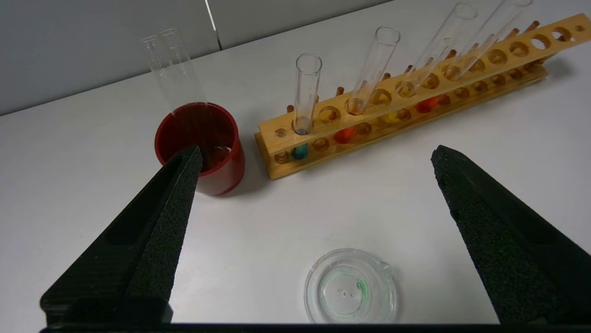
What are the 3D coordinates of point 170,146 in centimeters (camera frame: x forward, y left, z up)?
(31.2, 12.9, 1.9)

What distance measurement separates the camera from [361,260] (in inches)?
13.09

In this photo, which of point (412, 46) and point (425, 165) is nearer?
point (425, 165)

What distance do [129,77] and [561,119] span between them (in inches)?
23.97

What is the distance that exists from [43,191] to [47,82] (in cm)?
14.4

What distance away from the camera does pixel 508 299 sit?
0.257 feet

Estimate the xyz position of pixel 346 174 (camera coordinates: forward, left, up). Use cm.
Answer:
(37.5, -6.7, -1.3)

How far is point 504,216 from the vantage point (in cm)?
8.1

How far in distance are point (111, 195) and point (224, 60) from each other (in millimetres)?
238

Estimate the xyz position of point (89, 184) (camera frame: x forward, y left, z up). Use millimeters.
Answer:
(372, 255, -25)

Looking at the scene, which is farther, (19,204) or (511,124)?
(511,124)

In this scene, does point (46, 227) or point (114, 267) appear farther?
point (46, 227)

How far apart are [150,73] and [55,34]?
115 mm

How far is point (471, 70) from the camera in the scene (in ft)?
1.11

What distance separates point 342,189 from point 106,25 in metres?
0.34

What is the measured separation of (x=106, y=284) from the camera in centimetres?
6.5

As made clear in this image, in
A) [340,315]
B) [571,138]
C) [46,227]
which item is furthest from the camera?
[571,138]

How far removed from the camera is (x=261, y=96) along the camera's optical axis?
0.42 metres

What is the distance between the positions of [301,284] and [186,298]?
0.13 metres

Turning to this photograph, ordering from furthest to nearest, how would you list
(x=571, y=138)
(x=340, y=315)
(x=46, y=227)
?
(x=571, y=138), (x=46, y=227), (x=340, y=315)

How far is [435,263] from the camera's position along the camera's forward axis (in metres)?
0.33

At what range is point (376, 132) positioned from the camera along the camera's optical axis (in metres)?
0.38

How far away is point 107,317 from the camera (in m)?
0.06
